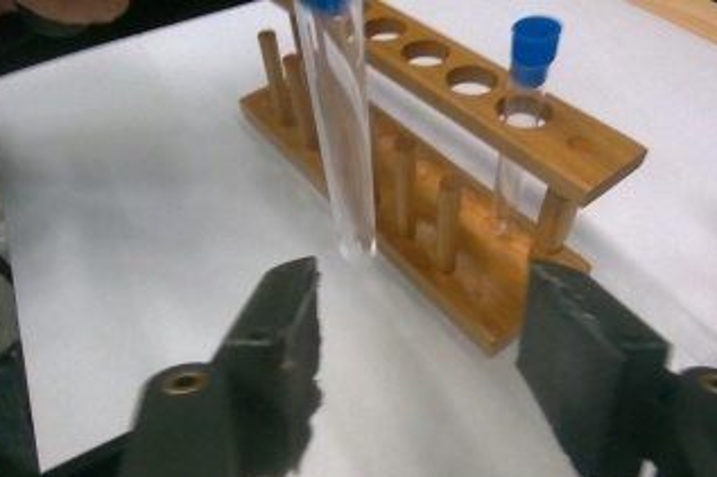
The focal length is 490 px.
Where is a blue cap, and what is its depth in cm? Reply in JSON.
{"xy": [537, 28], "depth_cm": 16.6}
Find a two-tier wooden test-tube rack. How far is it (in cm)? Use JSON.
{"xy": [464, 263], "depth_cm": 24.1}
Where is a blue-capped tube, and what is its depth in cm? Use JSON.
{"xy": [347, 184], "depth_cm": 14.1}
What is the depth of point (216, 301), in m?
0.254
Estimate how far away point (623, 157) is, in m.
0.178
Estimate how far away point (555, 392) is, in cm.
9.2
